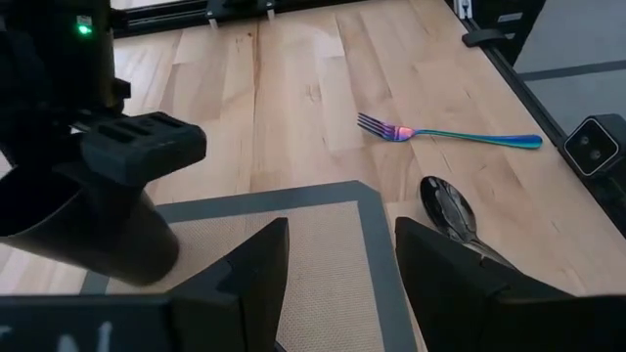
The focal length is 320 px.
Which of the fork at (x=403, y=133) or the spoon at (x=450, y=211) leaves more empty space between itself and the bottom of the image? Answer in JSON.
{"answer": "the fork"}
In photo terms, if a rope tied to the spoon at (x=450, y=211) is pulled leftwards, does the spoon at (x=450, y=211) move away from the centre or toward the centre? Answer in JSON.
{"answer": "toward the centre"}
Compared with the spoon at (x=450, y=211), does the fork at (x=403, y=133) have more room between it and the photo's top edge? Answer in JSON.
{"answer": "no"}
